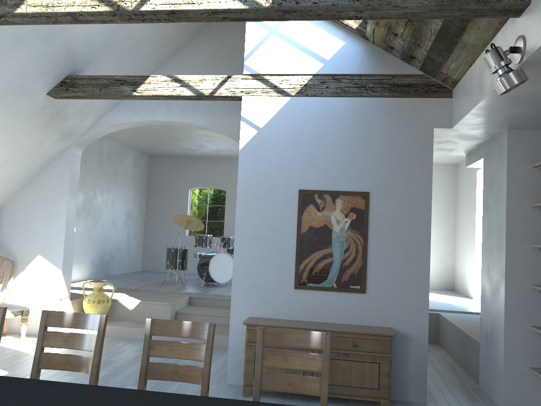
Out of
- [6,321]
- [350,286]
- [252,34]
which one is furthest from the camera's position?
[6,321]

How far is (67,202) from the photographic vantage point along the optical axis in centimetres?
671

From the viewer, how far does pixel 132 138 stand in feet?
32.1

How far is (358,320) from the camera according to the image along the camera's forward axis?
4801 mm

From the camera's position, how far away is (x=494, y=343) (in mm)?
4849

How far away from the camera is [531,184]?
4.66 m

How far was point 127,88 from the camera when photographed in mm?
5354

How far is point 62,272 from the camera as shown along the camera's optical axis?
666 cm

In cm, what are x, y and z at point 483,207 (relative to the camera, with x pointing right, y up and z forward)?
(246, -5, 542)

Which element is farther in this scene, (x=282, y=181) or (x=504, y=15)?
(x=282, y=181)

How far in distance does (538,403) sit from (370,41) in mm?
3974

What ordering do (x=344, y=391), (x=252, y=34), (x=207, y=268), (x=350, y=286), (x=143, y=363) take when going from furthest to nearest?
(x=207, y=268) → (x=252, y=34) → (x=350, y=286) → (x=344, y=391) → (x=143, y=363)

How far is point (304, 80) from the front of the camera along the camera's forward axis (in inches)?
200

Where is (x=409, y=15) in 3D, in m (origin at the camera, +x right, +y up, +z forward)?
(0.92, 1.25, 3.12)

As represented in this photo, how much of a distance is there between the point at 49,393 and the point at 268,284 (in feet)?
9.26

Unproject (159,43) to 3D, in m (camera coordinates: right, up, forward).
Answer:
(-1.47, 2.11, 6.18)

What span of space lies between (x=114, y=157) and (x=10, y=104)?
502 centimetres

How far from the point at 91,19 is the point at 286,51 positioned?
2265 millimetres

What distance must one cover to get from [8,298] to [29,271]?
44 cm

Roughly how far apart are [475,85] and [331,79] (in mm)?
1535

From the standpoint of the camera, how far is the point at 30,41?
15.4 ft

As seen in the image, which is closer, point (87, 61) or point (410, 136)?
point (410, 136)

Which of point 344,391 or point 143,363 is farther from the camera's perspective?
point 344,391
